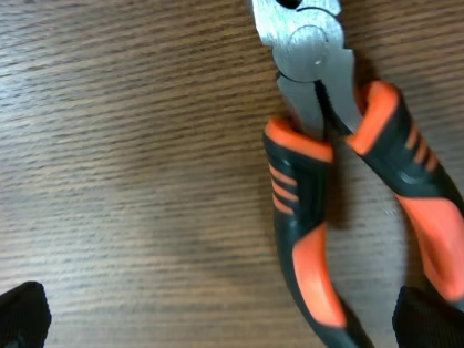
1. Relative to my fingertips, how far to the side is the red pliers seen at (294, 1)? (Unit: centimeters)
1.6 cm right.
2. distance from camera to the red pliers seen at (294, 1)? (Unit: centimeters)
~7.9 cm.
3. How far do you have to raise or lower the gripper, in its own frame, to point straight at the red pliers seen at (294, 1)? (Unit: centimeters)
7.2 cm up.
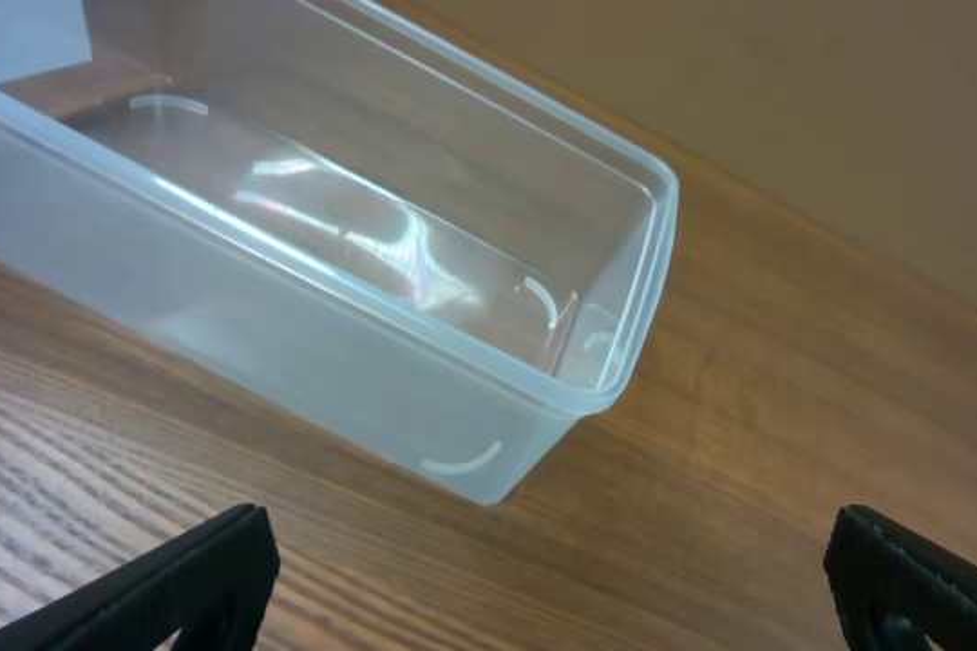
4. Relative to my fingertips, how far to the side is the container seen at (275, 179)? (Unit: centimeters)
16.2 cm left.
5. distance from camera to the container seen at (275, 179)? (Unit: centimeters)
~33.4 cm.
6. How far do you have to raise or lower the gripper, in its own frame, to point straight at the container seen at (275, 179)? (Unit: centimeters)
0.1 cm up.
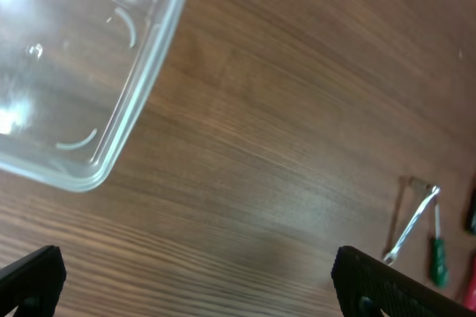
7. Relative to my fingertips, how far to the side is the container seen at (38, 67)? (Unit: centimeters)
14.8 cm left.
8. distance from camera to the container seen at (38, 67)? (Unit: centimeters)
~25.7 cm.
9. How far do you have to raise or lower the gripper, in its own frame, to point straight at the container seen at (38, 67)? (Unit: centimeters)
3.4 cm up.
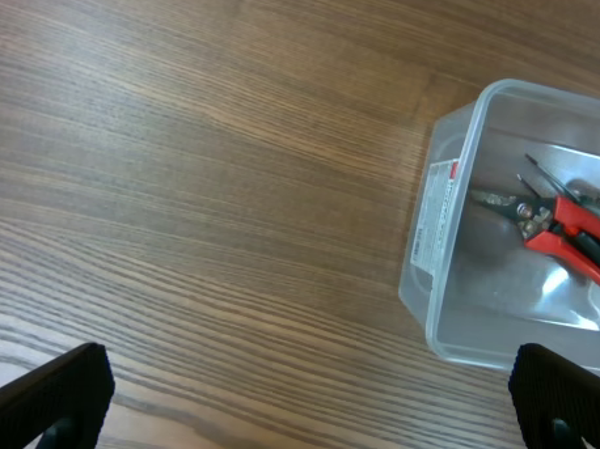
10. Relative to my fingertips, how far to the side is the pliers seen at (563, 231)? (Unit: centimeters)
21.0 cm right.
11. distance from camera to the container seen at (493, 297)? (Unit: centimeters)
~38.0 cm.
